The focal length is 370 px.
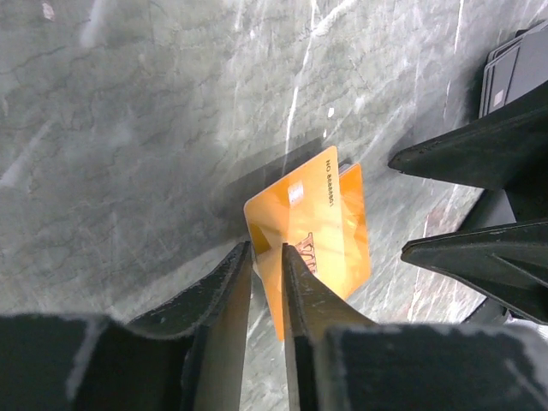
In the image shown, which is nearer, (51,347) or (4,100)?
(51,347)

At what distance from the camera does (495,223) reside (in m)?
0.33

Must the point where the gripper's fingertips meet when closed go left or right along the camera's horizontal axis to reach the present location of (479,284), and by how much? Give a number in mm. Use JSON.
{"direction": "right", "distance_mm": 102}

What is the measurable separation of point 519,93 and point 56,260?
30.3cm

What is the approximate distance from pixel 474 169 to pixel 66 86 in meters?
0.20

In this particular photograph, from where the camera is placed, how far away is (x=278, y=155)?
15.8 cm

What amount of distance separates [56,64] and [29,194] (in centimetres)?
3.7

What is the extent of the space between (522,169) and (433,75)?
0.07m

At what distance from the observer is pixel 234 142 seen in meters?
0.14

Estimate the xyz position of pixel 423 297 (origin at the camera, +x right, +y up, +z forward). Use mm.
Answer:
(136, -84, 331)

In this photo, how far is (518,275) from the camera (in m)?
0.17

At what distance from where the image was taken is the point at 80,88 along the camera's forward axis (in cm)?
10.4

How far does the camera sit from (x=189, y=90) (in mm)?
123

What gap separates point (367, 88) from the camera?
0.18 metres

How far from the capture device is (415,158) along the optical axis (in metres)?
0.20

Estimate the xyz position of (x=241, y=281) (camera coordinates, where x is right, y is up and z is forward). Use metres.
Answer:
(-0.010, -0.023, 0.111)

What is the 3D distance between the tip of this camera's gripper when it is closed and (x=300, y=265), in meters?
0.04

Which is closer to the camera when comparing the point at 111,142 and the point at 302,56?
the point at 111,142

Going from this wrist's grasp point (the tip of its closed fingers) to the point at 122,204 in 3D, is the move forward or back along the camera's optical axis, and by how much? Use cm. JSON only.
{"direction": "back", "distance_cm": 2.5}

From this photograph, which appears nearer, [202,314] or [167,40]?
[202,314]

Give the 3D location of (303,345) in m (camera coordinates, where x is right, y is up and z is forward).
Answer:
(0.003, -0.016, 0.041)

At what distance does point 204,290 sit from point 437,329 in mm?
70

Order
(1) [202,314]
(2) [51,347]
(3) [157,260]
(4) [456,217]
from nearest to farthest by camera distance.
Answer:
(2) [51,347] → (1) [202,314] → (3) [157,260] → (4) [456,217]

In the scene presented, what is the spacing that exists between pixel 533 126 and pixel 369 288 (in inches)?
5.49

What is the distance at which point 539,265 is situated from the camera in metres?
0.16

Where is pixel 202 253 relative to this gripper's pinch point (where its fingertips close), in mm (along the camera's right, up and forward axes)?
(-26, -1, 4)

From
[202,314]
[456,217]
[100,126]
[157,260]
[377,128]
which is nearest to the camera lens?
[202,314]
